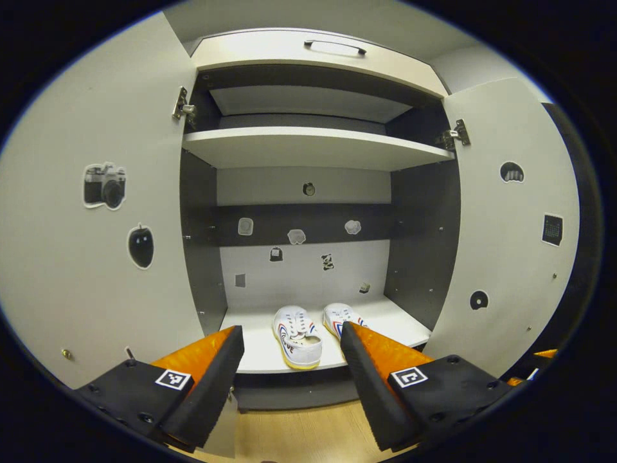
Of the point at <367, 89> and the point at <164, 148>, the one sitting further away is the point at <367, 89>.
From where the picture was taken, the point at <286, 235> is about 540 mm away.
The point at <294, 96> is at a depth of 374 mm.
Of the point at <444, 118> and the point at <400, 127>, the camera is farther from the point at <400, 127>.
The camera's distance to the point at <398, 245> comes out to 566 mm.
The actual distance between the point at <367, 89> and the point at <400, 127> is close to 196 mm.
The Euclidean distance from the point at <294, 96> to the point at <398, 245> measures 526 mm.
